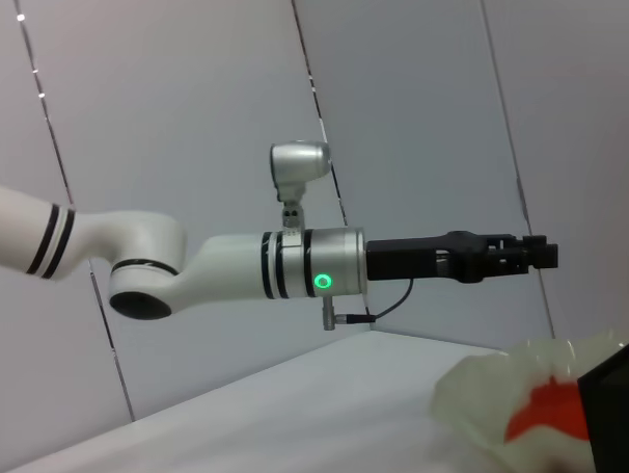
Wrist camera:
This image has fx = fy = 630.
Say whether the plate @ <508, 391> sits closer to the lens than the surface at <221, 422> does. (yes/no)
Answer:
Yes.
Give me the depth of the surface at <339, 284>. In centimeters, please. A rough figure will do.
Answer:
51 centimeters.
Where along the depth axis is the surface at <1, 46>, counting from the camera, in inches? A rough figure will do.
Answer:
33 inches.
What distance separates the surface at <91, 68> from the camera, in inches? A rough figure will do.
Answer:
35 inches.
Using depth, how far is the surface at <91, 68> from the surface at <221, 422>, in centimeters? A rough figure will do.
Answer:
51 centimeters.
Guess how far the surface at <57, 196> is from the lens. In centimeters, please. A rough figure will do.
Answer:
86 centimeters.
